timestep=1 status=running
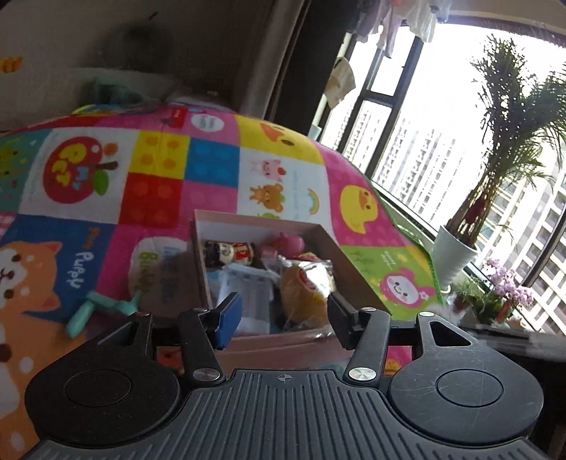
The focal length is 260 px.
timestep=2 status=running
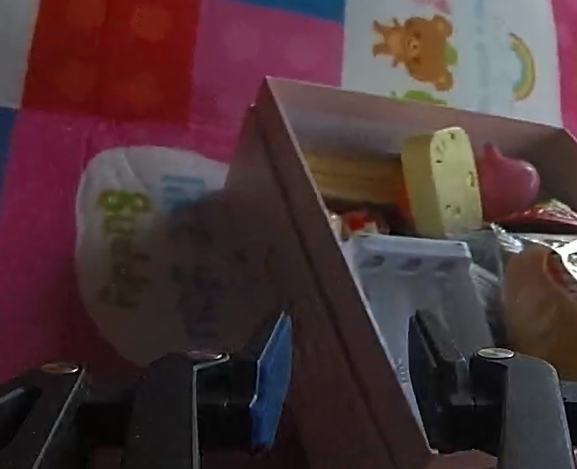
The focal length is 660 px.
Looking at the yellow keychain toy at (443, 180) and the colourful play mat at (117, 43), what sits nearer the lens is the yellow keychain toy.
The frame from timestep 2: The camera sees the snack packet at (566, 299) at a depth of 217 mm.
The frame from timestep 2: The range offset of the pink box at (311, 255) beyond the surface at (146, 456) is 161 mm.
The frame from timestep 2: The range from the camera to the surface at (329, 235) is 225 mm.
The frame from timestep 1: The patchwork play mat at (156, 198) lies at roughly 389 mm from the camera.
